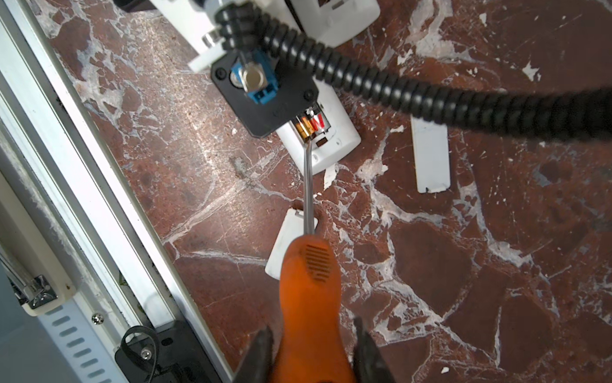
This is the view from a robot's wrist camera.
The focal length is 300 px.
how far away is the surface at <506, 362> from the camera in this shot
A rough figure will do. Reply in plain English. It's roughly 273 millimeters from the lens.
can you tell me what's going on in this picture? a tool with an orange handle is being held with its metal tip at the open battery compartment of a white device on a reddish-brown marbled surface.
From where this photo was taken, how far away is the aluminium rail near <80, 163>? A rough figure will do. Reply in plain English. It's roughly 235 millimeters from the lens.
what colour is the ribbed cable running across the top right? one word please black
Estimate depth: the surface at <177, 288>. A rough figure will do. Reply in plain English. 262 millimeters or so.
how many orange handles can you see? there is one orange handle.
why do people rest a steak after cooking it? resting lets the juices settle back into the meat so fewer run out when it's cut.
